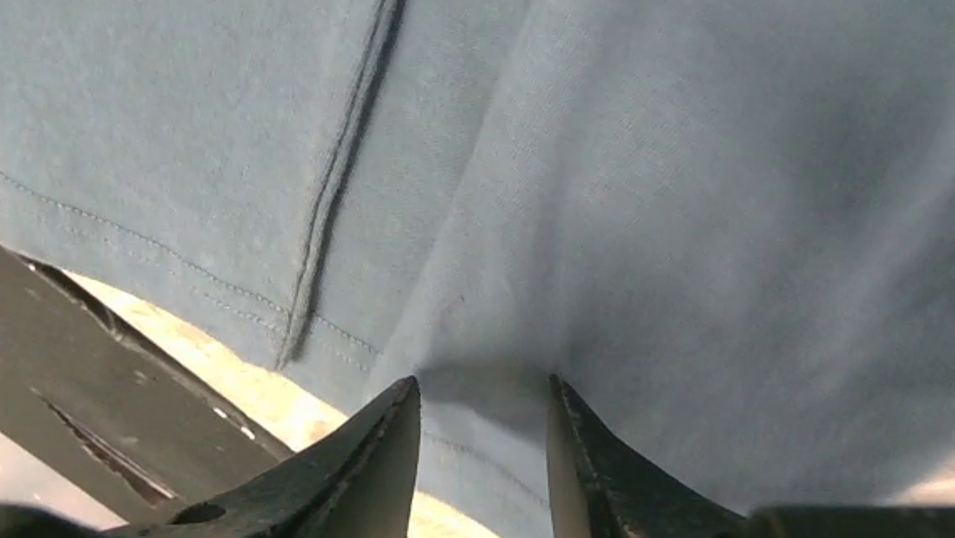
Prompt: Give me the depth of the cloth at (689, 165).
Response: ~11.1 centimetres.

Prompt: Lateral shift needed to align the end effector with the cloth at (689, 165)?
Response: 3.7 centimetres to the right.

